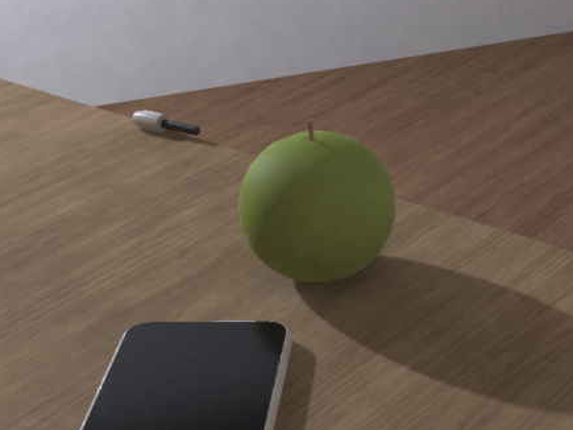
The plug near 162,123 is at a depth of 753 mm.
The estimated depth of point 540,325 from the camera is 517 mm.
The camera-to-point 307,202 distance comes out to 526 mm.
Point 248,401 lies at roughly 470 mm from the camera.
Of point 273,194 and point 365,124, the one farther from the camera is point 365,124.
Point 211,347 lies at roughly 508 mm from the camera.
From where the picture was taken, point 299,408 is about 477 mm away.
